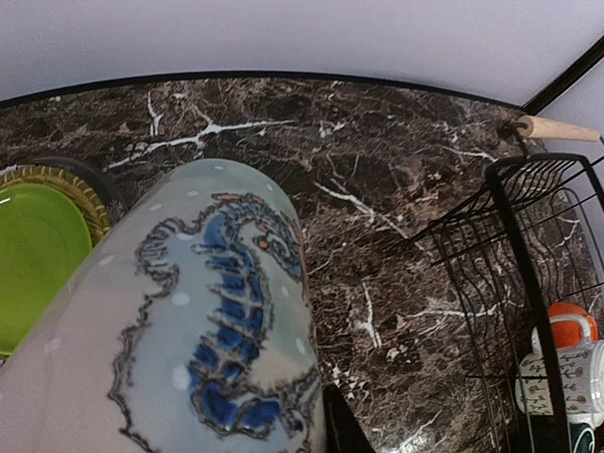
farthest of the spot at 494,350 and the spot at 551,268: the spot at 551,268
farther of the spot at 213,422 and the spot at 210,213: the spot at 210,213
the spot at 251,32 or the spot at 261,270 in front: the spot at 261,270
